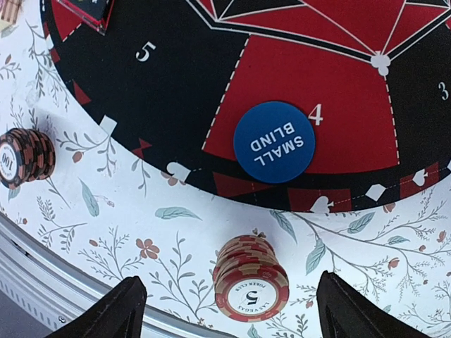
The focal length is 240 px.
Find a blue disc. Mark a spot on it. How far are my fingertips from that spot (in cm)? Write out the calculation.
Where the fingertips would meet: at (230, 290), depth ≈ 9.3 cm
Blue disc: at (275, 134), depth ≈ 13.7 cm
Forward = object depth - fingertip depth = 13.7 - 9.3 = 4.4 cm
Right of the fingertips ≈ 2.7 cm
Down from the fingertips ≈ -7.2 cm
Total distance = sqrt(forward^2 + right^2 + down^2) = sqrt(4.4^2 + 2.7^2 + (-7.2)^2) = 8.9 cm
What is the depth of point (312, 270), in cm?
15.9
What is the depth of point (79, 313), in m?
0.187
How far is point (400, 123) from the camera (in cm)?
13.3
